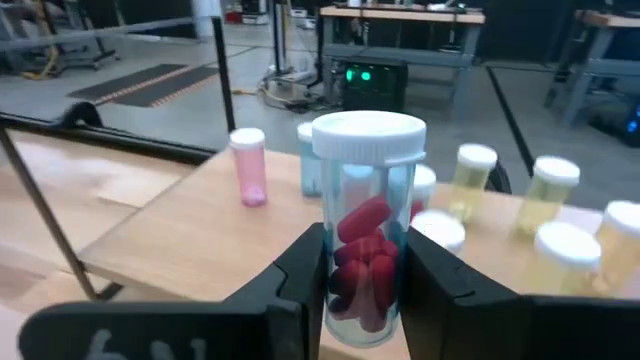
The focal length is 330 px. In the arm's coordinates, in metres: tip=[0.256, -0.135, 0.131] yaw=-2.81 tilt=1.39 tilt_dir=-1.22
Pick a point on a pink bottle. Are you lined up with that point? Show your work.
Pink bottle: at (247, 138)
Going straight down, the gripper lands at: (356, 237)
Gap right in the picture ≈ -0.073 m
Gap up in the picture ≈ 0.148 m
Picture right, in the arm's axes = (cos(yaw), sin(yaw)) = (cos(-2.81), sin(-2.81)) = (-0.946, -0.326)
Picture up, in the arm's axes = (-sin(yaw), cos(yaw)) = (0.326, -0.946)
Move = gap right * picture right + gap up * picture up = -0.073 * (-0.946, -0.326) + 0.148 * (0.326, -0.946) = (0.117, -0.116) m
Target = tip + move = (0.256, -0.135) + (0.117, -0.116) = (0.373, -0.251) m
Distance to move = sqrt(0.117^2 + (-0.116)^2) = 0.165 m
Lined up (within 0.02 m)? 0.165 >= 0.02, so no
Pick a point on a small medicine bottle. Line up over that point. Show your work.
Small medicine bottle: at (563, 265)
Going straight down, the gripper lands at: (356, 237)
Gap right in the picture ≈ 0.101 m
Gap up in the picture ≈ 0.028 m (measured parallel to the ground, though from here the point appears below the landing spot)
Picture right, in the arm's axes = (cos(yaw), sin(yaw)) = (cos(-2.81), sin(-2.81)) = (-0.946, -0.326)
Picture up, in the arm's axes = (-sin(yaw), cos(yaw)) = (0.326, -0.946)
Move = gap right * picture right + gap up * picture up = 0.101 * (-0.946, -0.326) + 0.028 * (0.326, -0.946) = (-0.086, -0.059) m
Target = tip + move = (0.256, -0.135) + (-0.086, -0.059) = (0.170, -0.194) m
Distance to move = sqrt((-0.086)^2 + (-0.059)^2) = 0.104 m
Lined up to begin with (within 0.02 m)? 0.104 >= 0.02, so no
